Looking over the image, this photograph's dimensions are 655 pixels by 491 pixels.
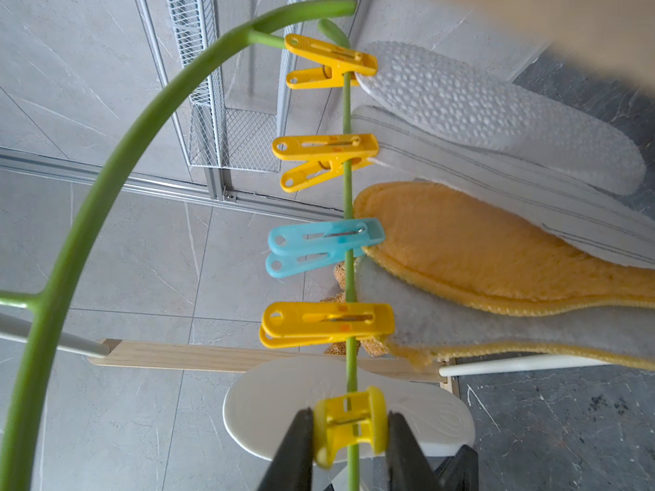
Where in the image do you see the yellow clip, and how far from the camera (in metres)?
(348, 424), 0.096 metres

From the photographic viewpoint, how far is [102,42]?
45.4cm

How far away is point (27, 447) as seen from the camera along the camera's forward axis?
102 mm

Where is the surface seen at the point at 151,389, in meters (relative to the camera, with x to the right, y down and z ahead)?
(-0.370, 0.287, 0.694)

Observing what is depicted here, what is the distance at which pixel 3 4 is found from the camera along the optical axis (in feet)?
1.36

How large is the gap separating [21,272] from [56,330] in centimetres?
80.3

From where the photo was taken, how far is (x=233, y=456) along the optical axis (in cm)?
68.7

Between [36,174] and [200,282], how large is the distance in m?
0.42

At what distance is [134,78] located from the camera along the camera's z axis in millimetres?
508

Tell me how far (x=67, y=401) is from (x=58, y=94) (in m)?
0.54

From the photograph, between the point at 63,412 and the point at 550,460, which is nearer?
the point at 550,460

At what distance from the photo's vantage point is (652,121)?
23.6cm

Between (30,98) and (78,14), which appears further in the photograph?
(30,98)

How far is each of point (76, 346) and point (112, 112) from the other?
438 millimetres

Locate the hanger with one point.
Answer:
(36,307)

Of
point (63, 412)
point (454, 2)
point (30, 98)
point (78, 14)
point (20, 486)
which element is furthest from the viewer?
point (63, 412)

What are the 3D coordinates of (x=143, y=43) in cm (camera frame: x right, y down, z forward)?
(-24.8, -25.7, 45.1)

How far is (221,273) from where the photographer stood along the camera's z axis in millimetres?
790

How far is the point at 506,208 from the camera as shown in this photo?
0.16 m
